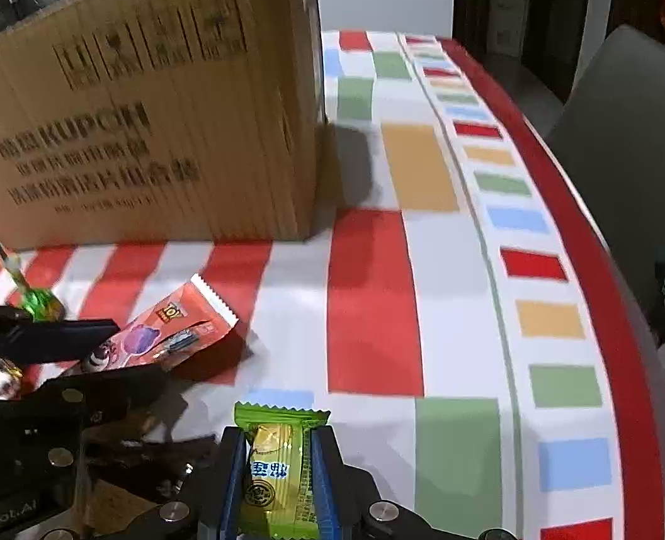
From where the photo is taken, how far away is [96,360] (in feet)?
0.454

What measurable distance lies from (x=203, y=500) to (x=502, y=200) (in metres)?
0.236

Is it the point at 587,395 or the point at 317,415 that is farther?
the point at 587,395

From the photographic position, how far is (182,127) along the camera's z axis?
0.149 m

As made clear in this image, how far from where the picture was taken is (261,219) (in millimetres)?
194

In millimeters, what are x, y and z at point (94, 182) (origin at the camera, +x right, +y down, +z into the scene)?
(-120, -51, 172)

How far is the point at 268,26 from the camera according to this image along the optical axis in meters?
0.117

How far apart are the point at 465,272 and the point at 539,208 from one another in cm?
9.0

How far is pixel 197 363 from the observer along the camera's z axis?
0.529 ft

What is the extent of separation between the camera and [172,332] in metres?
0.146

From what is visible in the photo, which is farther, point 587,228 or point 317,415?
point 587,228

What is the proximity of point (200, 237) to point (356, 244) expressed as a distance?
8.5 cm

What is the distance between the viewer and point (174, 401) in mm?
149

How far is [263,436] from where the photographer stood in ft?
0.351

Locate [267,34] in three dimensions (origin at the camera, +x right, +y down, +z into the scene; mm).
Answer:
(-19, -86, 120)

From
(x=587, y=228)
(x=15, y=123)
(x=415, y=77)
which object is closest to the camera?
(x=15, y=123)

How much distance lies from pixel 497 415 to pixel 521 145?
232 mm

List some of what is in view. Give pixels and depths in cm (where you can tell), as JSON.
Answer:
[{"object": "striped table", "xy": [448, 290], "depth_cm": 18.7}, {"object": "grey chair", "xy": [648, 140]}]
